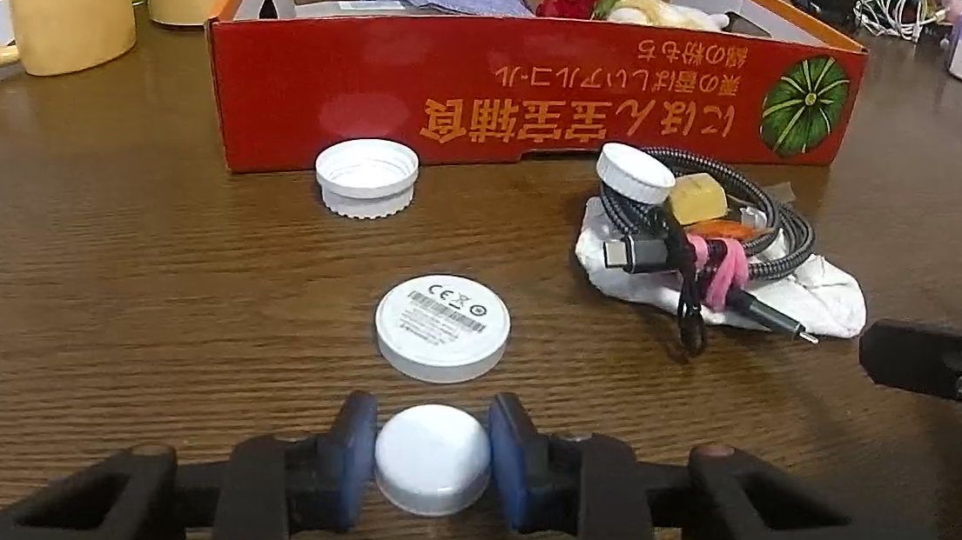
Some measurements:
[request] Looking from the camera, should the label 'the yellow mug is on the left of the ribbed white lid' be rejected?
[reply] no
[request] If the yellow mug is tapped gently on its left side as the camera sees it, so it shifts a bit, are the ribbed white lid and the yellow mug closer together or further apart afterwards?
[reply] closer together
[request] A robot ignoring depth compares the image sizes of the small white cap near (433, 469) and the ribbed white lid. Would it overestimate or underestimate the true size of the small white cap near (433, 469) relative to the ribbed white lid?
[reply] overestimate
